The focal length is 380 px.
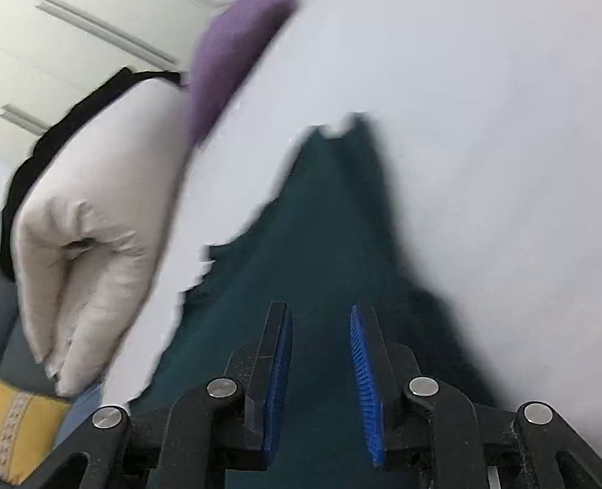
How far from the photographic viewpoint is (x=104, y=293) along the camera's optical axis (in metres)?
0.690

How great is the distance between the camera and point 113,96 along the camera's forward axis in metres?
0.987

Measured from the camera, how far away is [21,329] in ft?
4.528

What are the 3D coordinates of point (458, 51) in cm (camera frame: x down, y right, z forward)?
(-11.4, 9.3, 19.1)

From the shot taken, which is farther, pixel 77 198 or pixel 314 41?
pixel 77 198

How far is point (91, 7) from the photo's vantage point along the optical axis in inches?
65.62

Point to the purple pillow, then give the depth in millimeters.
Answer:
(236, 51), 629 millimeters

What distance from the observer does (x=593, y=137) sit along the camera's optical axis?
0.351ft

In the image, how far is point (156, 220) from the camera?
71.7 cm

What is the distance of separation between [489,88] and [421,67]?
7.0 cm

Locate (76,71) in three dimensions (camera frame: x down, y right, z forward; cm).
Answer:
(-105.5, -143.3, 190.5)

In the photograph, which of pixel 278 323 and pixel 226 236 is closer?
pixel 278 323

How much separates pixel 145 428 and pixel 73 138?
0.949 metres

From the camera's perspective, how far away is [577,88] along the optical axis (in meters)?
0.116

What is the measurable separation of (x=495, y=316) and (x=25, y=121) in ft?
9.429

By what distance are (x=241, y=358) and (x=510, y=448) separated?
0.068 metres

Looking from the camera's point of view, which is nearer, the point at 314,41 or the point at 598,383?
the point at 598,383

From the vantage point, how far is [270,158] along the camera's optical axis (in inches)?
15.54
